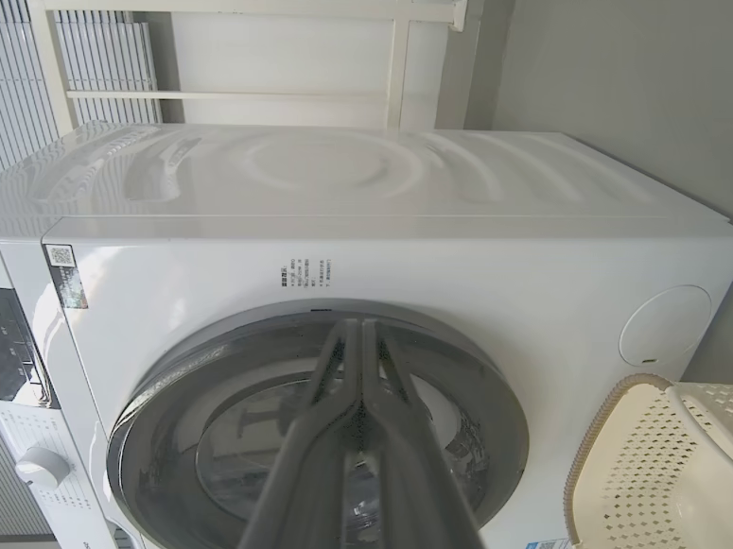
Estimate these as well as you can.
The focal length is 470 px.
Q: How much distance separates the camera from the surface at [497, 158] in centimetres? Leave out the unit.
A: 66.5
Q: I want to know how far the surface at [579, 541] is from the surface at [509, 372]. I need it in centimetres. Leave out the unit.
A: 27.8
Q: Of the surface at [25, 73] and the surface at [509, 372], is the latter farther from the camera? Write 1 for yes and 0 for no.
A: 0
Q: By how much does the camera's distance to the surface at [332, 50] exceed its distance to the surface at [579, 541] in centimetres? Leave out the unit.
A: 65.0
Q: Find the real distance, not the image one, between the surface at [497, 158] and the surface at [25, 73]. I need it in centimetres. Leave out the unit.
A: 122.5
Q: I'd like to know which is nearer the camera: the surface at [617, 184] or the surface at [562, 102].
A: surface at [617, 184]
